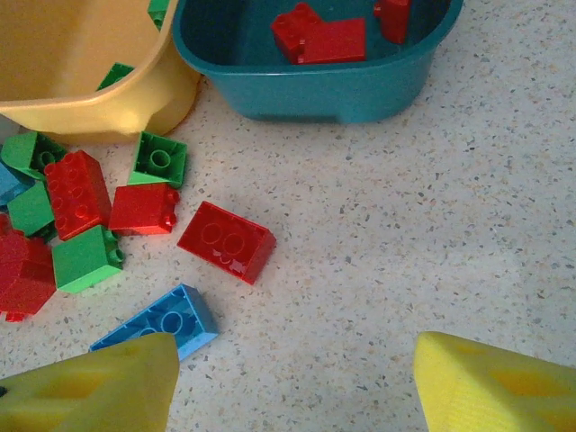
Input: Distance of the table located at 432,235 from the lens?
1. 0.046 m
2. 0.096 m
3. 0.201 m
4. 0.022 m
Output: 3
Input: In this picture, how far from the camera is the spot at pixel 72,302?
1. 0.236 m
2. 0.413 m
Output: 1
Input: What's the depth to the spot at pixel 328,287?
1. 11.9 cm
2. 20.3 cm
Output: 2
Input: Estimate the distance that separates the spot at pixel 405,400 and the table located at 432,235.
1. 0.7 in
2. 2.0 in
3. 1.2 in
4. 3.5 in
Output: 4
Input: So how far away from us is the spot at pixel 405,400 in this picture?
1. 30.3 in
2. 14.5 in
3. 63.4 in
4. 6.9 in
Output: 4
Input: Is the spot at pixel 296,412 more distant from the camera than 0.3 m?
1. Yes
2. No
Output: 2
